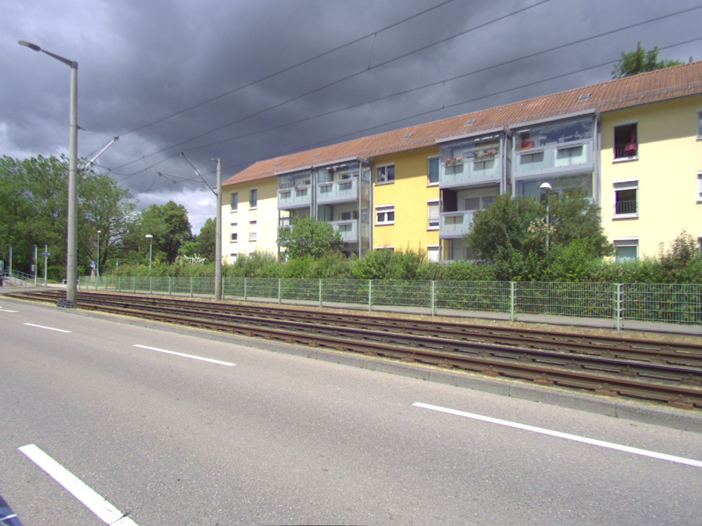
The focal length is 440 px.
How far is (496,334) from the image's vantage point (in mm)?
9920

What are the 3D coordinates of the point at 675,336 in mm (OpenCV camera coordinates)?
(7145, 1576, 10248)

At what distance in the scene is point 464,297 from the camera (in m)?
16.0

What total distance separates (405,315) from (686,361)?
7747mm

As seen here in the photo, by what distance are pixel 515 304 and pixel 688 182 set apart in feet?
36.3

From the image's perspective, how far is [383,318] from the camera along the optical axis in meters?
13.8

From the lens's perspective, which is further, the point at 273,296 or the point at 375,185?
the point at 375,185

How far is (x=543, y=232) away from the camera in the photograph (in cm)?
1429

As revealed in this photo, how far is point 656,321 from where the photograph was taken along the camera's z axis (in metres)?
12.3

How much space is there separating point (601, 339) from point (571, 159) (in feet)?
43.1

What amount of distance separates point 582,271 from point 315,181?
777 inches

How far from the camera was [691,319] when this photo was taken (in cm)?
1022

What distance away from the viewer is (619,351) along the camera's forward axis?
27.9 feet

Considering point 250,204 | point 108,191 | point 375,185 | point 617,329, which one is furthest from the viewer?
point 108,191

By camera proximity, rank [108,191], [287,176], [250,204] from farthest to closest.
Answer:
[108,191], [250,204], [287,176]

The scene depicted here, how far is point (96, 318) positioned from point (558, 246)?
14360 millimetres

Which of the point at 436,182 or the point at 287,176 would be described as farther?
the point at 287,176

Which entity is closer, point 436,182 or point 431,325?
point 431,325

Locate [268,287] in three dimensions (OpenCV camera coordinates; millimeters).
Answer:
(-4427, 1292, 23154)

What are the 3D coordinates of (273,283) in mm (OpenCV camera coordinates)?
(-4078, 1052, 22712)

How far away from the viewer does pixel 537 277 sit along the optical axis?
14539mm

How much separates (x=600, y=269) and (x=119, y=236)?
74.1 meters

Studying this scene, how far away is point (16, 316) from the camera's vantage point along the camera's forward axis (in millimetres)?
13719
